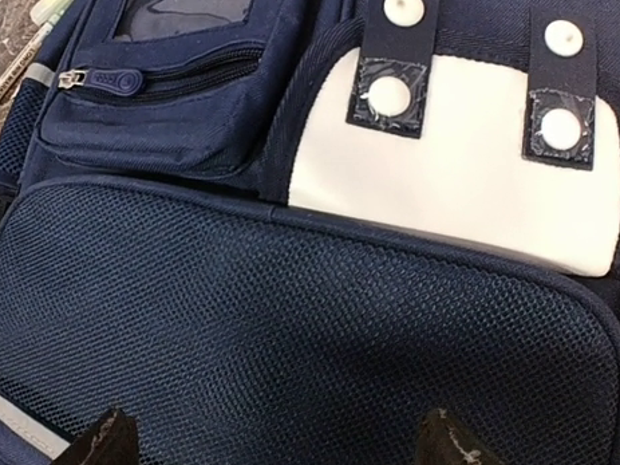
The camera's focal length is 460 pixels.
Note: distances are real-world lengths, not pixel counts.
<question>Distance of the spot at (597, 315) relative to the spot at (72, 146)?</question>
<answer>About 199 millimeters, straight-line.</answer>
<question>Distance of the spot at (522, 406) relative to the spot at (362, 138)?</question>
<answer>About 95 millimeters, straight-line.</answer>
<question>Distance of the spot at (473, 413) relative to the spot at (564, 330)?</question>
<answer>About 34 millimeters, straight-line.</answer>
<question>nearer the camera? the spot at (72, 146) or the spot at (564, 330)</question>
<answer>The spot at (564, 330) is closer to the camera.</answer>
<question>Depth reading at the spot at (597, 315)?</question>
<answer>The camera is 112 millimeters from the spot at (597, 315).</answer>
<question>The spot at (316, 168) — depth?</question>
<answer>That's 145 millimeters.</answer>
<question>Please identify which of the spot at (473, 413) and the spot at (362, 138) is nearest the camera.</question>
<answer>The spot at (473, 413) is closer.</answer>
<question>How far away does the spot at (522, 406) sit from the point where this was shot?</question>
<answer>Close to 113 millimeters.</answer>
